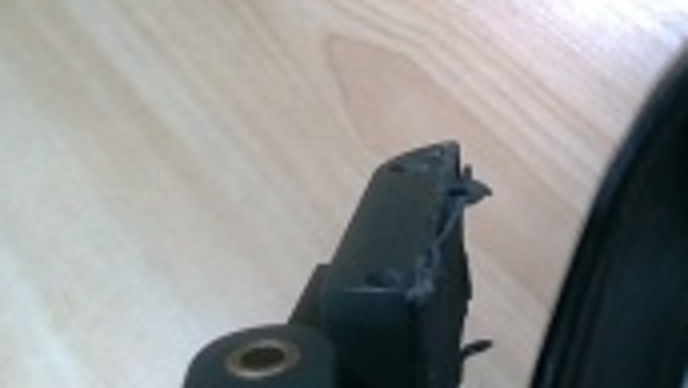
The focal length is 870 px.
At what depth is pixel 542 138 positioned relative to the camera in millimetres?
195

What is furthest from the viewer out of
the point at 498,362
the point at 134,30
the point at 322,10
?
the point at 134,30

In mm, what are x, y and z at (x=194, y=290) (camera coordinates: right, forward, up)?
(-36, 231, -24)

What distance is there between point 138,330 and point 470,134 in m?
0.098

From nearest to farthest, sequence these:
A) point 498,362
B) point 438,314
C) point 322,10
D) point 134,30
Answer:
point 438,314 < point 498,362 < point 322,10 < point 134,30

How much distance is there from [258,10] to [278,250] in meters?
0.069

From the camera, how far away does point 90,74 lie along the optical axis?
270 millimetres

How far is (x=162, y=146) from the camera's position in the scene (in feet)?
0.818

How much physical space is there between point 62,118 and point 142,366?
8.1 centimetres

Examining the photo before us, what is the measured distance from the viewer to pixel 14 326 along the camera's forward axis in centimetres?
25.7

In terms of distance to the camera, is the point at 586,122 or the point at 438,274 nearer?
the point at 438,274

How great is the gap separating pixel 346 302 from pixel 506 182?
0.126m

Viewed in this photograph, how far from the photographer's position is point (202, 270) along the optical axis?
23.2 centimetres

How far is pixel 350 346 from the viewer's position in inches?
3.06

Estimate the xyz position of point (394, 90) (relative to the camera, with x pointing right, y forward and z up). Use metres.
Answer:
(0.013, 0.218, 0.026)

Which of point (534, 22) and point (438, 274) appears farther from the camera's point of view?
point (534, 22)

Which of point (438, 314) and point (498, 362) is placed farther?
point (498, 362)

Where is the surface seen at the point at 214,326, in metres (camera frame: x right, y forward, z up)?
(-0.030, 0.225, -0.032)

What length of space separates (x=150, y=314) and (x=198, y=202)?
0.030 metres

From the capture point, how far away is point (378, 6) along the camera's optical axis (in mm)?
228

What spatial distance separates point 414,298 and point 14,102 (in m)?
0.232

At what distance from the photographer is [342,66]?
0.228m

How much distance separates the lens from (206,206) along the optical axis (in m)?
0.237
